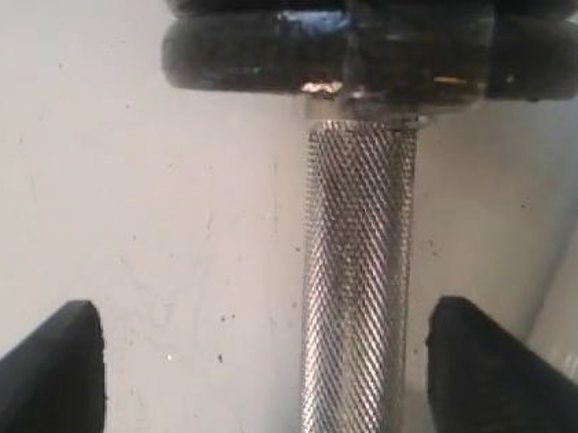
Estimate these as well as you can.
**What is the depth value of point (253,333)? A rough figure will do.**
approx. 22 cm

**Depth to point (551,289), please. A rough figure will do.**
approx. 20 cm

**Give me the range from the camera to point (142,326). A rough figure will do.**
approx. 22 cm

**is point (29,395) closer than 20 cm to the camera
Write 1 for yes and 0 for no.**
1

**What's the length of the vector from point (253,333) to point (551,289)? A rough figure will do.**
approx. 9 cm

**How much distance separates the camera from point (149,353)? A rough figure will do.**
approx. 22 cm

